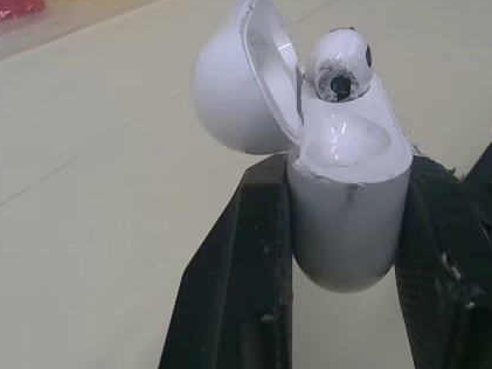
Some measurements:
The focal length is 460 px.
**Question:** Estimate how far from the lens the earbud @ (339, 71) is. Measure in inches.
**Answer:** roughly 3.2 inches

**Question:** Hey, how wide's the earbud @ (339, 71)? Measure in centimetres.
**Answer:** roughly 1.2 centimetres

